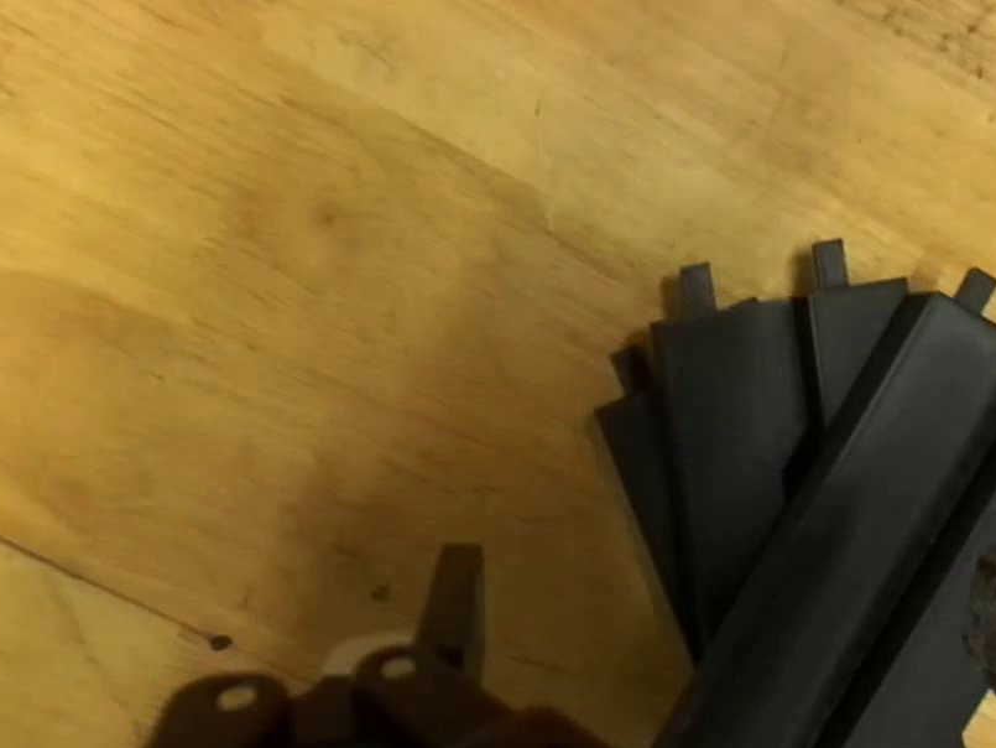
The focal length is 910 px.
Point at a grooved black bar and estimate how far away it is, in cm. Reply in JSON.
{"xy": [926, 410], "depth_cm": 21.8}
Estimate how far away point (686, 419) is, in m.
0.235
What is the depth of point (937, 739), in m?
0.232
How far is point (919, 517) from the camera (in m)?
0.224
